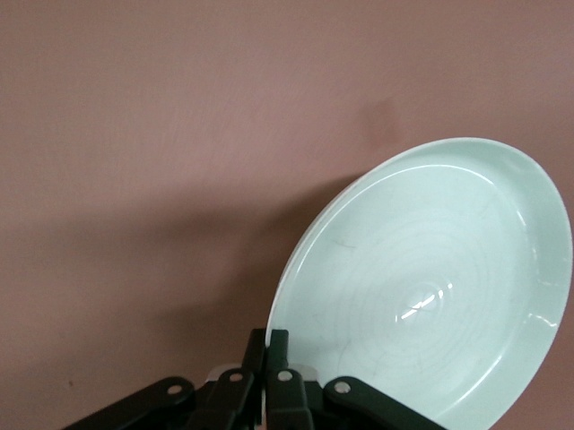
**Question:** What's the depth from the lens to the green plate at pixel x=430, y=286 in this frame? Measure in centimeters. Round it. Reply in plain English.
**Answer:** Measured from the camera, the green plate at pixel x=430, y=286 is 18 centimetres away.

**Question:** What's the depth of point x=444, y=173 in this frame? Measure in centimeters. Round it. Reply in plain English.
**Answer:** Measured from the camera, point x=444, y=173 is 17 centimetres away.

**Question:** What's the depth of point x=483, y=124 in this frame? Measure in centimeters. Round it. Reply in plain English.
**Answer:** Measured from the camera, point x=483, y=124 is 23 centimetres away.

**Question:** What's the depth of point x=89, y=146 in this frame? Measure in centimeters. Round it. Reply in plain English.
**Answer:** Measured from the camera, point x=89, y=146 is 19 centimetres away.

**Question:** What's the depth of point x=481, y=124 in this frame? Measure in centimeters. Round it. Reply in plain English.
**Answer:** Measured from the camera, point x=481, y=124 is 23 centimetres away.

